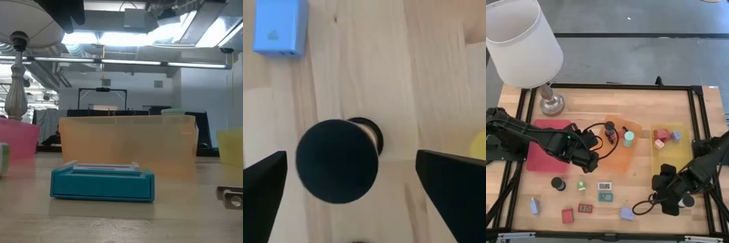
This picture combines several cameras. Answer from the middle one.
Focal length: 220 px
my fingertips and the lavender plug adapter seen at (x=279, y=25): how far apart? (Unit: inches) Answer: About 6.1 inches.
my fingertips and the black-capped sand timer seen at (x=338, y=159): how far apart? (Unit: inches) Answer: About 0.3 inches.
